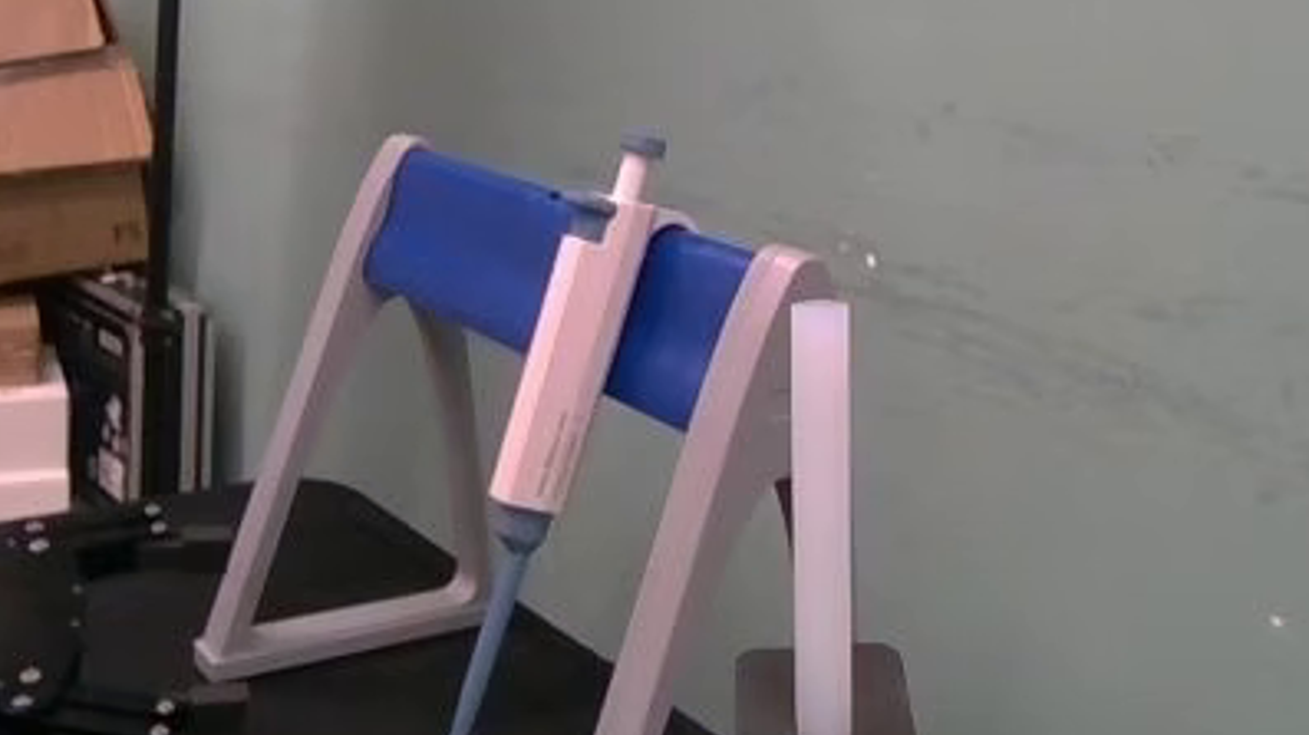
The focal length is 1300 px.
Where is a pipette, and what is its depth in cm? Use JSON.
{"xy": [605, 245], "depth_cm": 47.9}
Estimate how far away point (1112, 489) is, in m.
0.77
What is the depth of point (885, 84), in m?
0.89
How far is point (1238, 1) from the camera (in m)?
0.71
